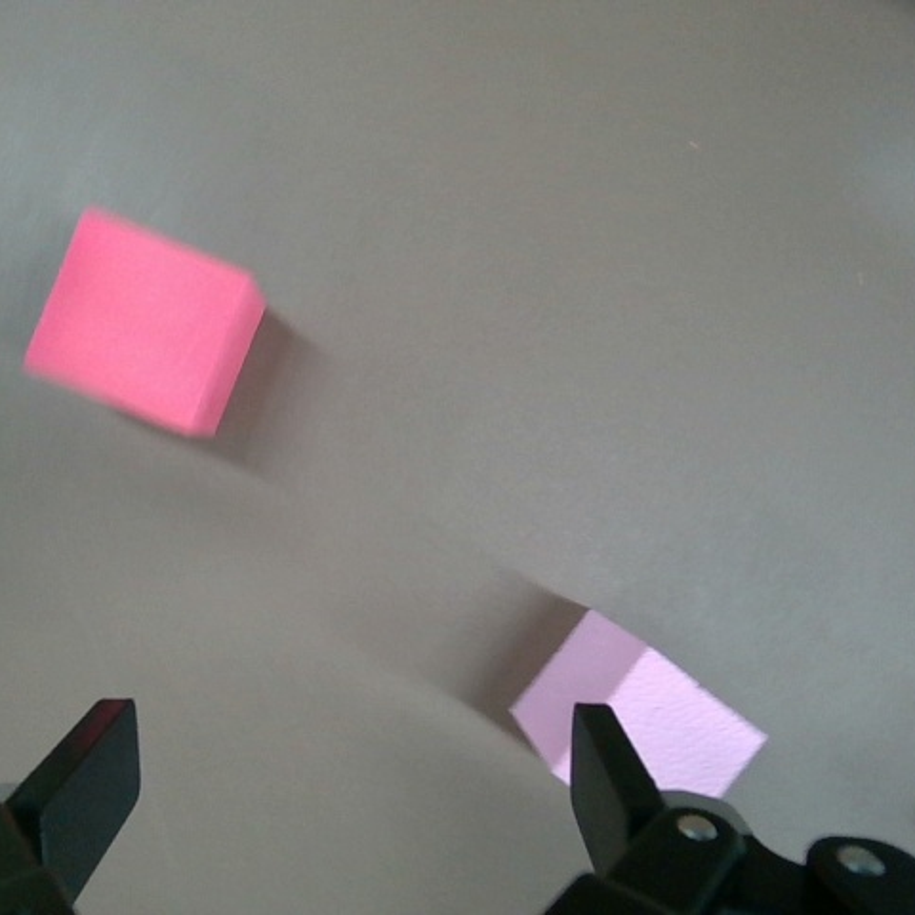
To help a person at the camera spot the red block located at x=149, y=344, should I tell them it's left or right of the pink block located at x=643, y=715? Left.
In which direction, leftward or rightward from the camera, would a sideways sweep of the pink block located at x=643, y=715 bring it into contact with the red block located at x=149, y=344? Leftward.
